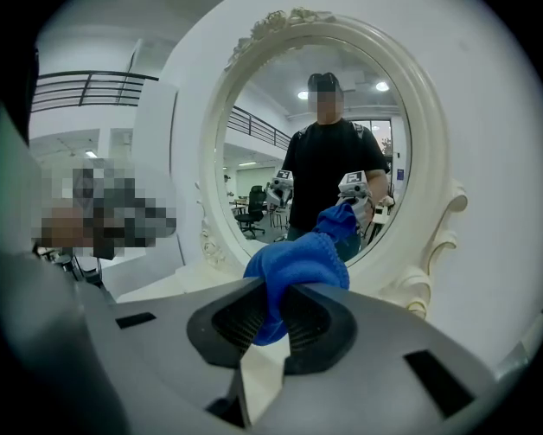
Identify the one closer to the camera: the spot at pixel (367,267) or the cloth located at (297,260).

The cloth located at (297,260).

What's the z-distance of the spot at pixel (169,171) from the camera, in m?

0.726 meters.

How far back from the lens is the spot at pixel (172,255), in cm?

81.5 centimeters.

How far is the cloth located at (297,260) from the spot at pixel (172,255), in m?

1.068 meters.

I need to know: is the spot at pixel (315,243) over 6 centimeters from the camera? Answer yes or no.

Yes.

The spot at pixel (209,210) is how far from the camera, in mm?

376 millimeters.

